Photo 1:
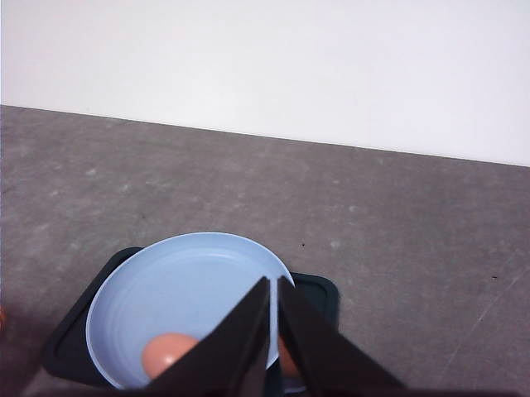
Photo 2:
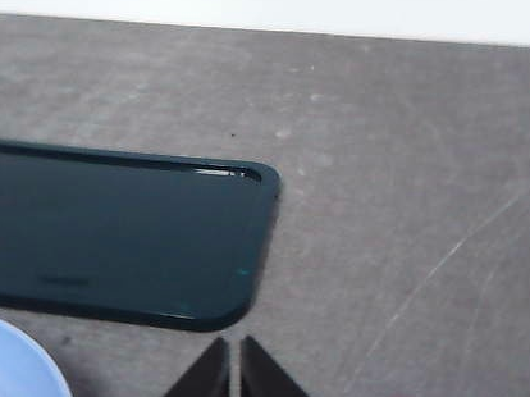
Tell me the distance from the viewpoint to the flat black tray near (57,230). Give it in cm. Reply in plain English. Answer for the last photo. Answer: The flat black tray near (57,230) sits about 34.3 cm away.
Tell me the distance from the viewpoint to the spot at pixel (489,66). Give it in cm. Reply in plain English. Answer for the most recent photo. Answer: Around 62.6 cm.
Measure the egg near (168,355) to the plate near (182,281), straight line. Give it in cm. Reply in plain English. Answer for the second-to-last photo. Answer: Straight line: 11.8 cm.
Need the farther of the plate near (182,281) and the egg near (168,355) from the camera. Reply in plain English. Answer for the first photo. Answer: The plate, I'd say.
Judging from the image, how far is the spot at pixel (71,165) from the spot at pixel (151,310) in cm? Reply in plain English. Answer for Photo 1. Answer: They're about 37.1 cm apart.
